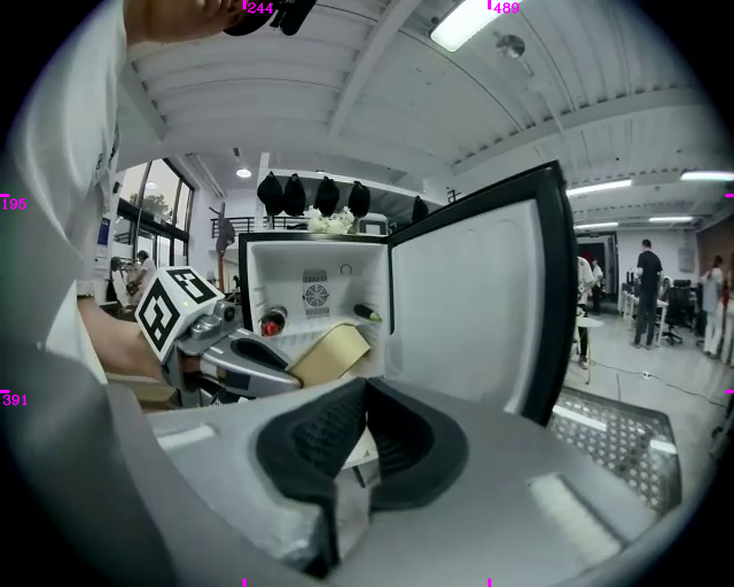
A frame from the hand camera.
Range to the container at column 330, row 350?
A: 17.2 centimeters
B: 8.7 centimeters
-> A
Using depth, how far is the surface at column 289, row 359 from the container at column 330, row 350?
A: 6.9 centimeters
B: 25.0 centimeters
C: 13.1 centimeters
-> A
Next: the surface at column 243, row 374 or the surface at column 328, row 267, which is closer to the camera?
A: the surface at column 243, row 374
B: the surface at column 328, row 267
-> A
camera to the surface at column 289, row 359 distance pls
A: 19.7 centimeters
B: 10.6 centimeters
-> A
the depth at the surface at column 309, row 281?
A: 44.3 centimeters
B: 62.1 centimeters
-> B
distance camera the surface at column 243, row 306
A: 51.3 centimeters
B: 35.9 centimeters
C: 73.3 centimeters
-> B
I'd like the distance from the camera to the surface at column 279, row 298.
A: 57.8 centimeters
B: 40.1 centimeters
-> A
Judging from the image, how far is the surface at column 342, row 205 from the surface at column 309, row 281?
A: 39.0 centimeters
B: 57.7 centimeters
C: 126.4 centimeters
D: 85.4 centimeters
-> D
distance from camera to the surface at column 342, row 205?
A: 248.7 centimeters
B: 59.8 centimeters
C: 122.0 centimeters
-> C
